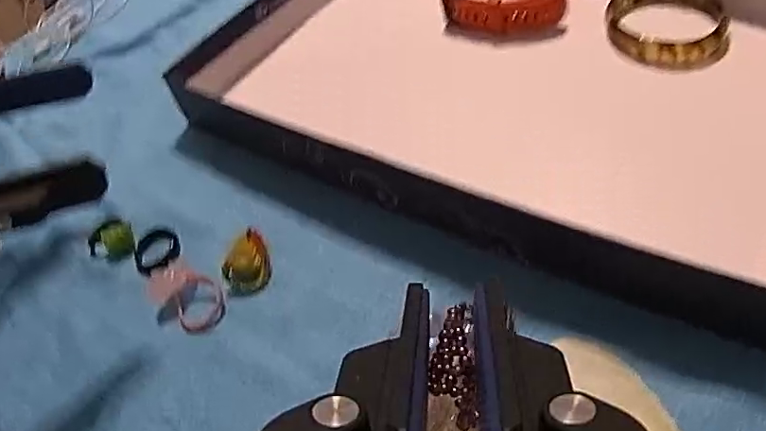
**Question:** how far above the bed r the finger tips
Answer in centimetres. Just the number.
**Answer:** 4.8

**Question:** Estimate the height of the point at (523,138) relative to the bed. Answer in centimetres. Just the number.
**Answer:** 0.0

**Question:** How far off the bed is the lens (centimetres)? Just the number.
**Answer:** 16.3

